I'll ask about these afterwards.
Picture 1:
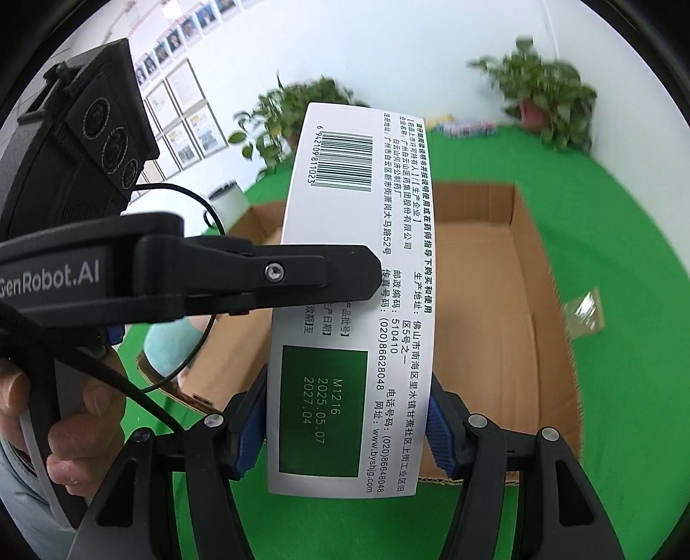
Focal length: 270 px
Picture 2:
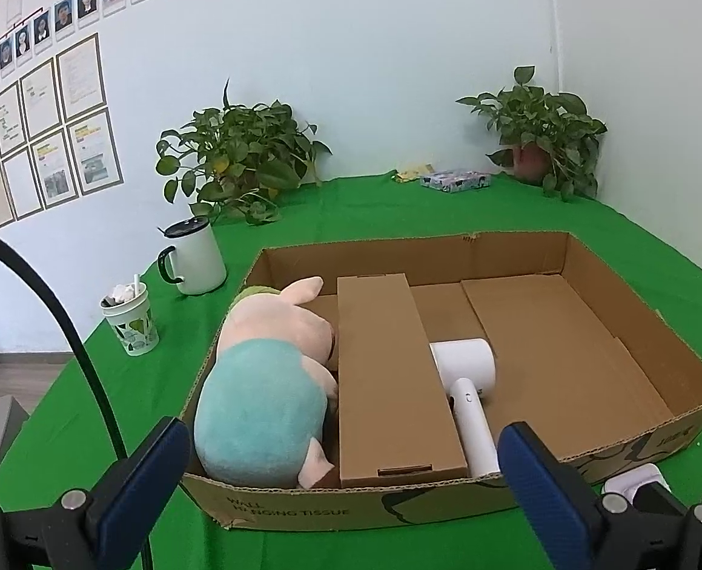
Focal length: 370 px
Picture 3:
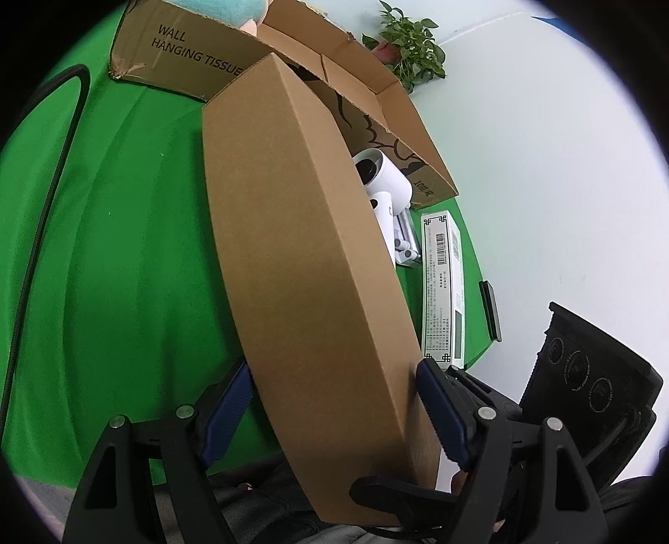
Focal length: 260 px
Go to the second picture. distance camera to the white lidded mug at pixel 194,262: 555 millimetres
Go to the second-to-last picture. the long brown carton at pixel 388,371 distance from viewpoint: 287 millimetres
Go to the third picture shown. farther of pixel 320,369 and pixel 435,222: pixel 435,222
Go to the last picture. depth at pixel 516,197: 589 millimetres
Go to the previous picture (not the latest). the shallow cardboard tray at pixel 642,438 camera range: 202 millimetres
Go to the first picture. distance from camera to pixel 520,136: 691 millimetres
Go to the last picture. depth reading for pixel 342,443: 90 millimetres
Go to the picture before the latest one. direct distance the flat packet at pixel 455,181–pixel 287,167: 492 millimetres
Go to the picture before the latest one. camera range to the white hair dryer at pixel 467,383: 303 millimetres
